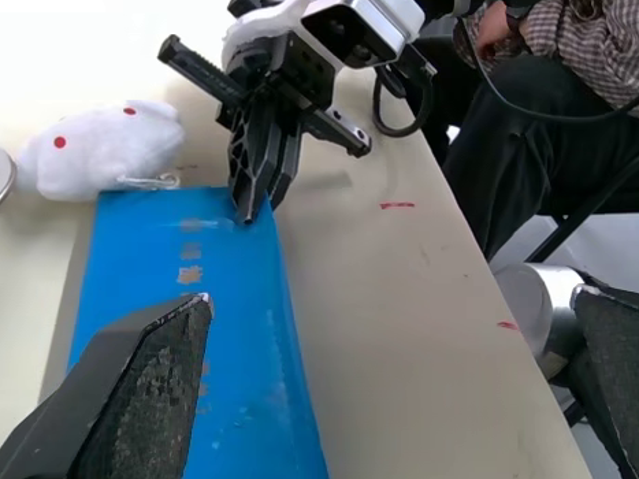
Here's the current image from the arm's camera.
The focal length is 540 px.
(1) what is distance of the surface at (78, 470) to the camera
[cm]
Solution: 5.7cm
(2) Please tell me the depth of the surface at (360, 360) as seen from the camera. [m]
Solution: 0.220m
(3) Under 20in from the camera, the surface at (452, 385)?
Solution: yes
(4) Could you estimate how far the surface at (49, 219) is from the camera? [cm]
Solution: 27.9cm
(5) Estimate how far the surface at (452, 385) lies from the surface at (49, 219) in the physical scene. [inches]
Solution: 8.4in
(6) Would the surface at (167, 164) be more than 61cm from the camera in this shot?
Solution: no
